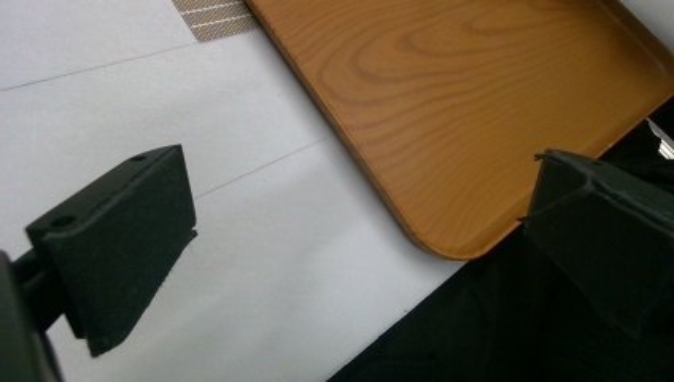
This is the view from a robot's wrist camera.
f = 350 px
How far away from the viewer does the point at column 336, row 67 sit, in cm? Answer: 22.9 cm.
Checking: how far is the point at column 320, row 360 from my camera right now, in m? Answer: 0.159 m.
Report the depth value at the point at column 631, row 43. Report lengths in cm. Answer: 35.6 cm.
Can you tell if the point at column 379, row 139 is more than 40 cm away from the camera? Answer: No.
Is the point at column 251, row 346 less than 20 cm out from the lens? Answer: Yes.
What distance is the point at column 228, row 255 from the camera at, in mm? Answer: 165 mm.
